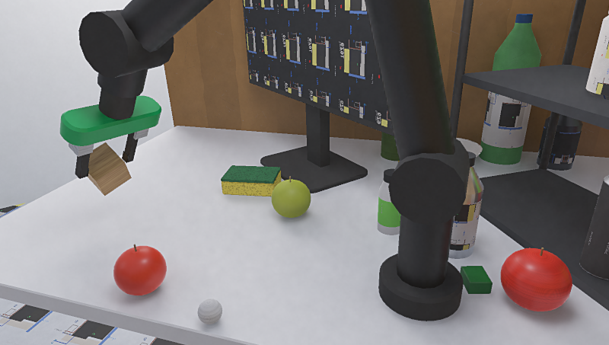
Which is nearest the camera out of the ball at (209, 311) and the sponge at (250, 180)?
The ball is closer.
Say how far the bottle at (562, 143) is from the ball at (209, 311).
Looks like 30.9 inches.
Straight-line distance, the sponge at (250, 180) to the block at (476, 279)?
About 17.4 inches, straight-line.
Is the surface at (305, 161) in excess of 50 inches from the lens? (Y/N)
N.
